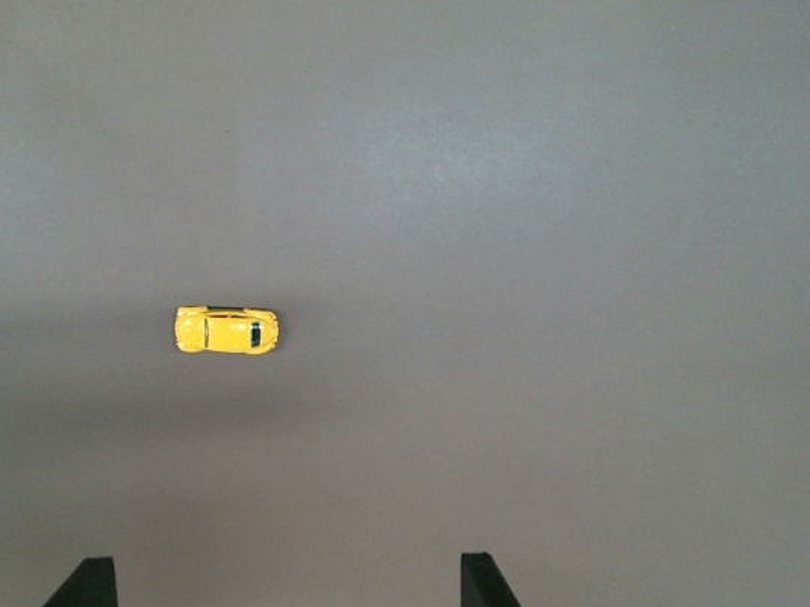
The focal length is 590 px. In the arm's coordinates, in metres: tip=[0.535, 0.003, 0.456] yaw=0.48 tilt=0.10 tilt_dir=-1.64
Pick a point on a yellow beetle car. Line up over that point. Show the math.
Yellow beetle car: pixel (220, 329)
Going straight down, the gripper lands at: (337, 320)
Error right in the image ≈ -0.115 m
Error up in the image ≈ -0.002 m
Image right, in the arm's axes = (cos(yaw), sin(yaw)) = (cos(0.48), sin(0.48)) = (0.887, 0.462)
Image up, in the arm's axes = (-sin(yaw), cos(yaw)) = (-0.462, 0.887)
Move = error right × image right + error up × image up = -0.115 × (0.887, 0.462) + (-0.002) × (-0.462, 0.887) = (-0.101, -0.055) m
New position = tip + move = (0.535, 0.003) + (-0.101, -0.055) = (0.434, -0.052) m
Length of the move = √((-0.101)² + (-0.055)²) = 0.115 m
Lined up before moving (within 0.02 m)? 0.115 ≥ 0.02, so no
